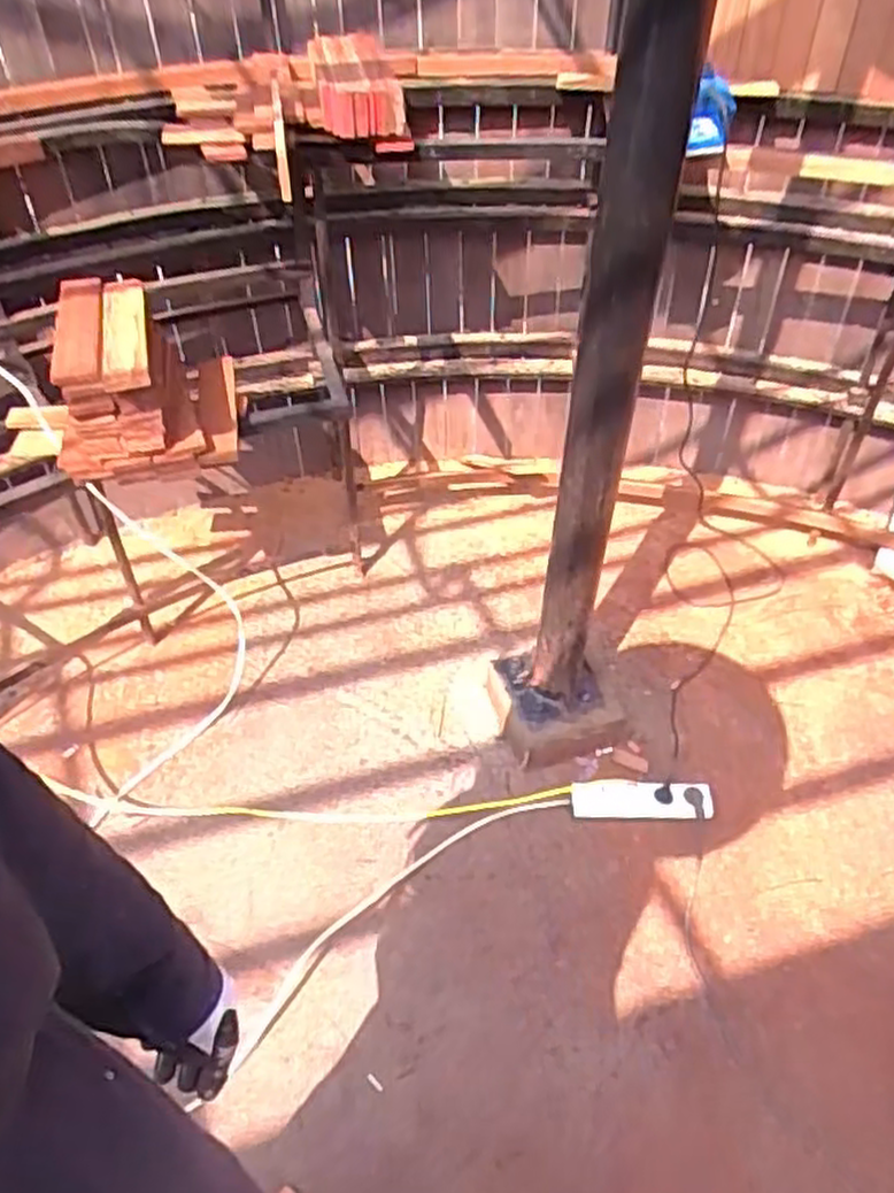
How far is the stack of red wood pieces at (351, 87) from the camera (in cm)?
151.5
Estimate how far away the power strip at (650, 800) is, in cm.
148.5
